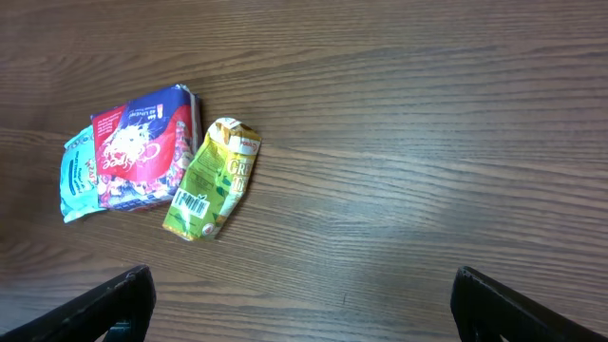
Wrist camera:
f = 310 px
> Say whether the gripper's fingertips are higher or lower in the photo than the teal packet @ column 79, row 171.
Lower
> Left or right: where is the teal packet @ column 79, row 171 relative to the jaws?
Left
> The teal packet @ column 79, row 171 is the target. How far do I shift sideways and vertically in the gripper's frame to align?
28.4 cm to the left, 9.3 cm down
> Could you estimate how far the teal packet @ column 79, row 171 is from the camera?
Roughly 38.9 cm
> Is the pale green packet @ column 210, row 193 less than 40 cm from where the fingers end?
Yes
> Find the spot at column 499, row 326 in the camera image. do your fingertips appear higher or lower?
Higher
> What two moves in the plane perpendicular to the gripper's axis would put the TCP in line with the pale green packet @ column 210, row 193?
9.8 cm to the left, 8.8 cm down
